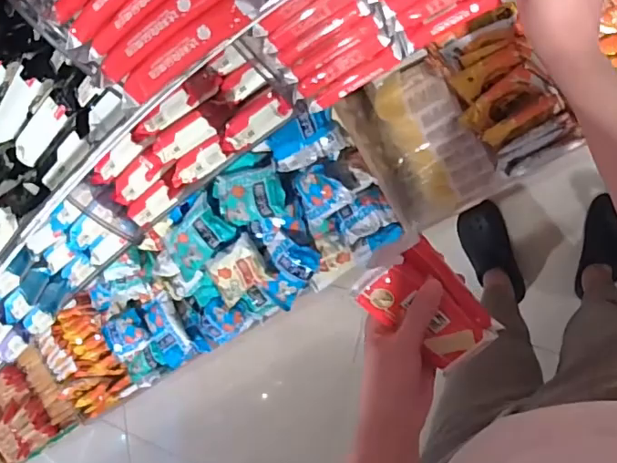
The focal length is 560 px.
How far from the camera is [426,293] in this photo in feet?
1.35

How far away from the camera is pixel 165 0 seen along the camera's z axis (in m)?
0.30

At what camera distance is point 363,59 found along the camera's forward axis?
0.54 meters

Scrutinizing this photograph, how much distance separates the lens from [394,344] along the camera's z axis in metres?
0.41

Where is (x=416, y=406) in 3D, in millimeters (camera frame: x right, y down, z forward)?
(83, 138, 420)

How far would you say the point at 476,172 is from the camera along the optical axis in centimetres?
78.0

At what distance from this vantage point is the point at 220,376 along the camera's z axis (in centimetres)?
173.0

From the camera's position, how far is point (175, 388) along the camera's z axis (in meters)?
1.82

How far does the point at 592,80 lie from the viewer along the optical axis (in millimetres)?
382

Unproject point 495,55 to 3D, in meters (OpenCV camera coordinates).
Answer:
(0.225, -0.230, 0.659)

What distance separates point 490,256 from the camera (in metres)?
1.22
